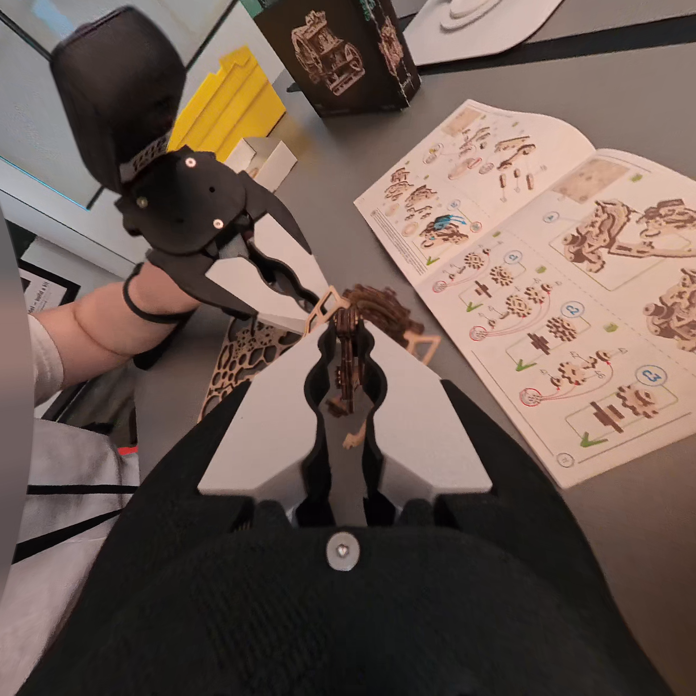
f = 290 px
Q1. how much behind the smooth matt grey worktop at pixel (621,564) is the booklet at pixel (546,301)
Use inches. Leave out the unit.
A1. 2.1

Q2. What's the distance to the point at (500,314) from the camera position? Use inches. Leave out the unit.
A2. 7.1

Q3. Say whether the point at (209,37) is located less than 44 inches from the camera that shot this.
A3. No.

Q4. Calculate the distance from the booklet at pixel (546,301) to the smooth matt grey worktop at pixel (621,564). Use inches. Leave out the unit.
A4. 4.9

